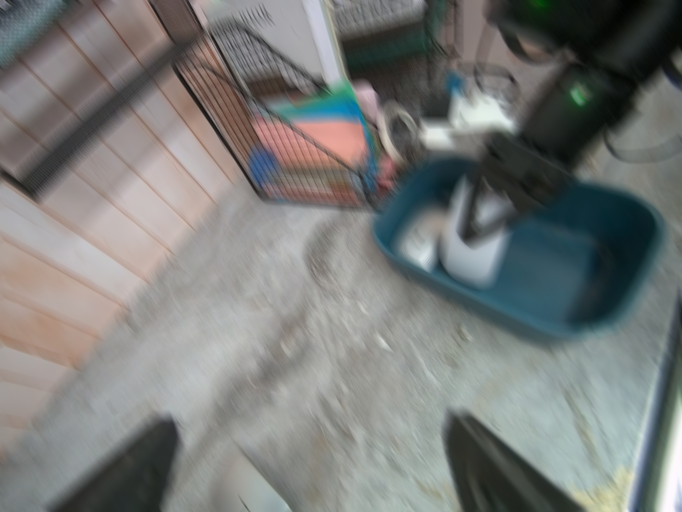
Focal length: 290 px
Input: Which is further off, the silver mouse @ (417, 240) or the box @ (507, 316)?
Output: silver mouse
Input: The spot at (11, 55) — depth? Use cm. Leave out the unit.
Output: 27.1
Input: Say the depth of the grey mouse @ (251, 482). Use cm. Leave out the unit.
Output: 29.2
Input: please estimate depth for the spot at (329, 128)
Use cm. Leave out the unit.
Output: 47.3
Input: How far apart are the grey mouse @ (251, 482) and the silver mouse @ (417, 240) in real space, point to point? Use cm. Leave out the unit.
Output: 32.4
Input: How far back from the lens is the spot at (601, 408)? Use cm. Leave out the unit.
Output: 27.4
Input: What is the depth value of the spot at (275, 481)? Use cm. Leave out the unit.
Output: 30.6
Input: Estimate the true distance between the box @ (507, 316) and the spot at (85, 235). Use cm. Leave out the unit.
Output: 64.5
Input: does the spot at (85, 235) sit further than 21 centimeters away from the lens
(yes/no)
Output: yes
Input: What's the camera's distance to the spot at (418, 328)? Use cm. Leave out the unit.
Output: 35.2
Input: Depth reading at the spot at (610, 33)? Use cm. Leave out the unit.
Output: 21.2
